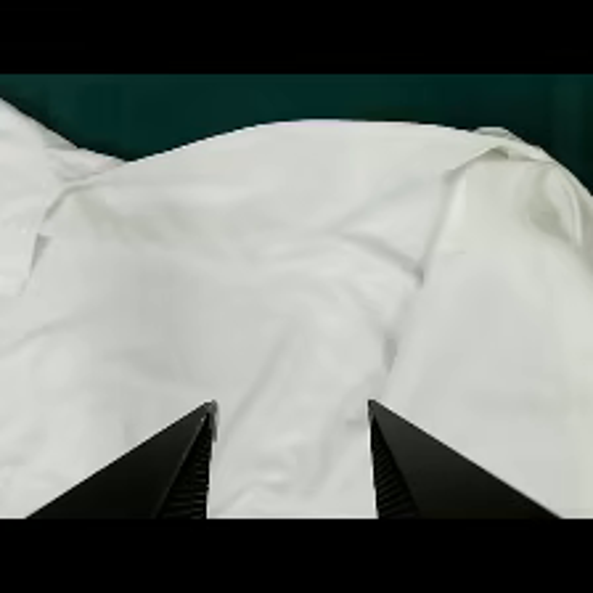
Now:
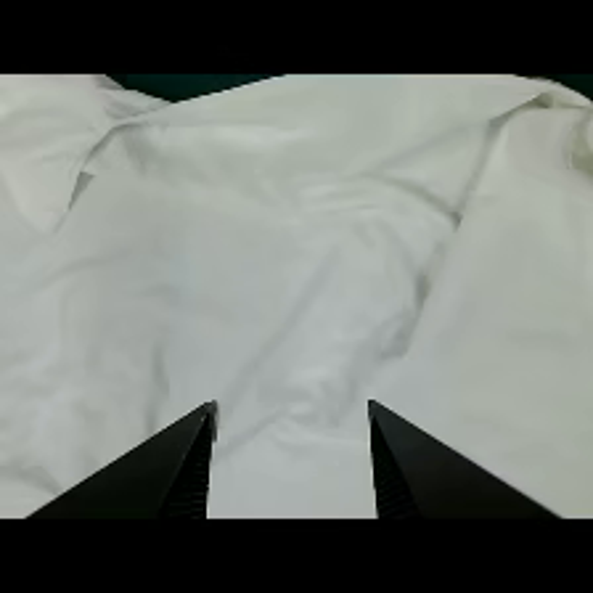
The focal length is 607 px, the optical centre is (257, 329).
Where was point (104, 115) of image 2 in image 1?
[55, 176]
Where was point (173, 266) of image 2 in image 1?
[136, 329]
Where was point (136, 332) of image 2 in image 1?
[103, 397]
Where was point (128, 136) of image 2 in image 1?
[83, 197]
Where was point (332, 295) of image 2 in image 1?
[299, 356]
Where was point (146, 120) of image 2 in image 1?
[101, 180]
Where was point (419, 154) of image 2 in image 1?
[378, 210]
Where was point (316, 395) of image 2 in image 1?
[288, 462]
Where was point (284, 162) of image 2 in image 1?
[241, 221]
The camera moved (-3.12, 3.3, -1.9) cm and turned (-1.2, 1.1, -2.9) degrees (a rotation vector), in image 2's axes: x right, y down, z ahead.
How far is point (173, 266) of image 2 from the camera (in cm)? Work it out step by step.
In image 1: (136, 329)
Lens distortion: small
With the camera's turn undone = (136, 329) rotated by (1.2, -1.1, 2.9) degrees = (124, 310)
Disparity in x = 124 - 173 = -49 px
Pixels from centre = 124 - 257 = -133 px
Depth = (focal length * move right - pixels from centre * move ahead) / disparity = (607 * (-3.12) - (-133) * (-1.9)) / (-49) = (-1893.84 - 252.7) / (-49) = -2146.54 / (-49) = 43.8 cm
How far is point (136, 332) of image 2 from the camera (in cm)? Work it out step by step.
In image 1: (103, 397)
Lens distortion: small
With the camera's turn undone = (103, 397) rotated by (1.2, -1.1, 2.9) degrees = (88, 376)
Disparity in x = 88 - 136 = -48 px
Pixels from centre = 88 - 257 = -169 px
Depth = (focal length * move right - pixels from centre * move ahead) / disparity = (607 * (-3.12) - (-169) * (-1.9)) / (-48) = (-1893.84 - 321.1) / (-48) = -2214.94 / (-48) = 46.1 cm
